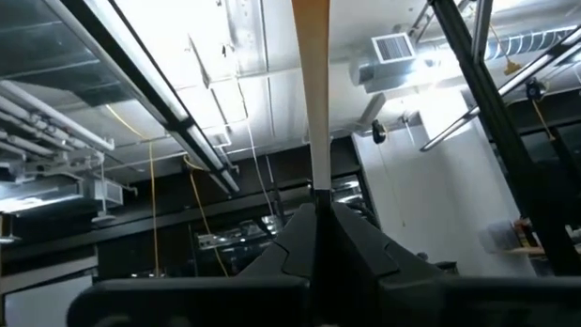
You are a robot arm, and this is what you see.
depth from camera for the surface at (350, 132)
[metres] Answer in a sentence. It's 4.74m away.
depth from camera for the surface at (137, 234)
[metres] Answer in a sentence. It's 4.47m away.
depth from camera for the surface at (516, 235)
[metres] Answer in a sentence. It's 3.72m away.
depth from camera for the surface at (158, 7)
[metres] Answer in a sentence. It's 2.10m away.
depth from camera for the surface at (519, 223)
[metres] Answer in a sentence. It's 3.64m away.
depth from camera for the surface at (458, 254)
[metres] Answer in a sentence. It's 4.03m away.
